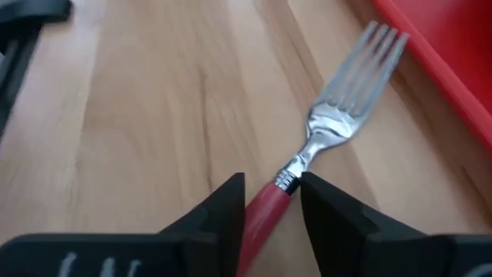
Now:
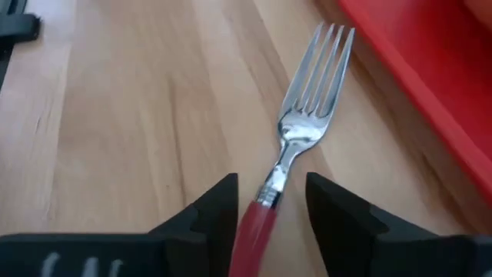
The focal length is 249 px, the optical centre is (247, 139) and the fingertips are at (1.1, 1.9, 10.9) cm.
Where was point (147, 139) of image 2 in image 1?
[174, 127]
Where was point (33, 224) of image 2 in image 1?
[53, 207]
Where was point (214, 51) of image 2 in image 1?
[247, 48]
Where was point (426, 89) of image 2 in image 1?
[473, 95]
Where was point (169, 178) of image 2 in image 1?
[196, 168]
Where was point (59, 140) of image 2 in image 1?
[84, 122]
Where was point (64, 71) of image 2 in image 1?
[93, 54]
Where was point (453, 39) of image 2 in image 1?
out of view
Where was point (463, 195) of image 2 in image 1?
out of view
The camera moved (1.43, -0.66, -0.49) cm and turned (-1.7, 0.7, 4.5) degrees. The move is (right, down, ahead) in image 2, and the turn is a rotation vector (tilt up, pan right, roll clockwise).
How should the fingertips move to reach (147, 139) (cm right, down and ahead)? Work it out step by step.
In image 1: (174, 127)
Lens distortion: small
Corrected for the turn = (174, 127) rotated by (1.7, -0.7, -4.5) degrees = (170, 125)
Parallax in x = 170 - 147 = 23 px
Pixels from centre = 170 - 247 = -77 px
Depth = (focal length * move right - pixels from centre * move ahead) / parallax = (249 * 1.43 - (-77) * (-0.49)) / 23 = (356.07 - 37.73) / 23 = 318.34 / 23 = 13.8 cm
Right of the camera = (x - centre x) * depth / focal length = (147 - 247) * 13.8 / 249 = -5.5 cm
Down from the camera = (y - centre y) * depth / focal length = (139 - 139) * 13.8 / 249 = 0.0 cm
Offset = (right, down, depth) - fingertips = (-5.5, 0.0, 13.8) - (1.1, 1.9, 10.9) = (-6.6, -1.9, 2.9) cm
Would the fingertips close on that exact spot? no
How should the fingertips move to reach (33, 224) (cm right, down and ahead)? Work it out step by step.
In image 1: (53, 207)
Lens distortion: small
Corrected for the turn = (53, 207) rotated by (1.7, -0.7, -4.5) degrees = (55, 215)
Parallax in x = 55 - 33 = 22 px
Pixels from centre = 55 - 247 = -192 px
Depth = (focal length * move right - pixels from centre * move ahead) / parallax = (249 * 1.43 - (-192) * (-0.49)) / 22 = (356.07 - 94.08) / 22 = 261.99 / 22 = 11.9 cm
Right of the camera ≈ -10.4 cm
Down from the camera ≈ 4.1 cm
Offset = (right, down, depth) - fingertips = (-10.4, 4.1, 11.9) - (1.1, 1.9, 10.9) = (-11.5, 2.2, 1.0) cm
Would the fingertips close on that exact spot? no
